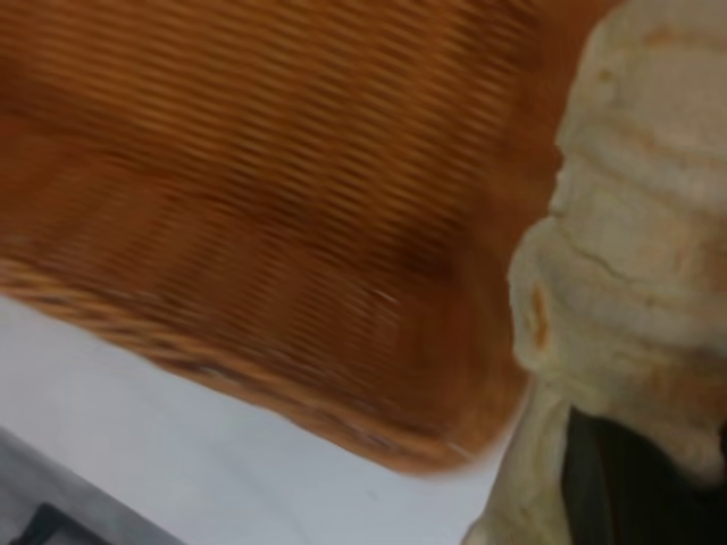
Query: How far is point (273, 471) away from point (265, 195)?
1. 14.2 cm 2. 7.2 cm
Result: 1
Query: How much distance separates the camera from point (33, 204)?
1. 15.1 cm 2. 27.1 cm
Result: 2
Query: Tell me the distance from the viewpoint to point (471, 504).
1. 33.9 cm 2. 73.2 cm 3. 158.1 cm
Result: 1
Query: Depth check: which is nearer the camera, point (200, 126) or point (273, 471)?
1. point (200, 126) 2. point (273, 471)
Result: 1
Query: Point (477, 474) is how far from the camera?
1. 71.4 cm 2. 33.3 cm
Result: 2
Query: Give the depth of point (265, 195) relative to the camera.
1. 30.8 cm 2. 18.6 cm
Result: 1
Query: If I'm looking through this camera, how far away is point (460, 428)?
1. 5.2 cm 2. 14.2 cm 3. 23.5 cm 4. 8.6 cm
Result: 3
